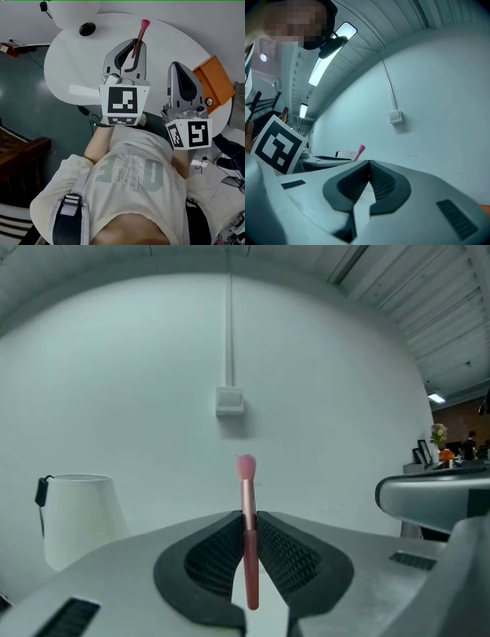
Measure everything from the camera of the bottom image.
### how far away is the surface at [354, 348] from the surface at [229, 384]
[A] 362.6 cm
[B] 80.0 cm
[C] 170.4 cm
B

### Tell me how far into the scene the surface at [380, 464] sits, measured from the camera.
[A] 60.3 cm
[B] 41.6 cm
A

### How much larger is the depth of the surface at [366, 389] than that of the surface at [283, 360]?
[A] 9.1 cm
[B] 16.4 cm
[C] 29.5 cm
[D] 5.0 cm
A

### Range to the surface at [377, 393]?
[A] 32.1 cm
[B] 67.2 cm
B

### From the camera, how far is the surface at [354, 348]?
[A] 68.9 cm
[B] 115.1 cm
A

